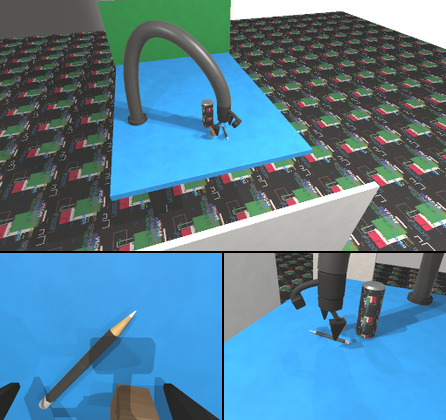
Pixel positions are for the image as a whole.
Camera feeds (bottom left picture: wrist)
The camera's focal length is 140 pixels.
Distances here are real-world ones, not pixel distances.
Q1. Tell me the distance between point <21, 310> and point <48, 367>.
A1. 1.8 inches

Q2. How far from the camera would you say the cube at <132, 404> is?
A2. Roughly 4.0 inches.

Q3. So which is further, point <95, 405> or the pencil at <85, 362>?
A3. Farther: point <95, 405>

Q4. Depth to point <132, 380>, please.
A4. Maybe 4.5 inches.

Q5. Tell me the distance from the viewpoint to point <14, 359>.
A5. About 4.0 inches from the camera.

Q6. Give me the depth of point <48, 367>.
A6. 4.2 inches or so.

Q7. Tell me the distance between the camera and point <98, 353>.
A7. Depth: 3.7 inches.

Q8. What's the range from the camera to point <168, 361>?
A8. About 4.2 inches from the camera.

